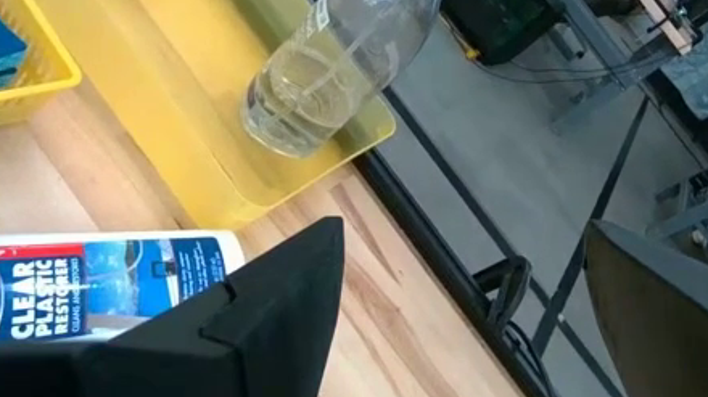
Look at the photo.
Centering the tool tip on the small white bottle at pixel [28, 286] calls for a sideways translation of 20.0 centimetres left.
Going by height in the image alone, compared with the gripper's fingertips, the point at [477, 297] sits lower.
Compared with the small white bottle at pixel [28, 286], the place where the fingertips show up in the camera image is higher.
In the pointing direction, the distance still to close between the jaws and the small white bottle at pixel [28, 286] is 11.7 centimetres.
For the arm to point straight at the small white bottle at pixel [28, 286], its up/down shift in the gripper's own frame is 9.5 centimetres down.
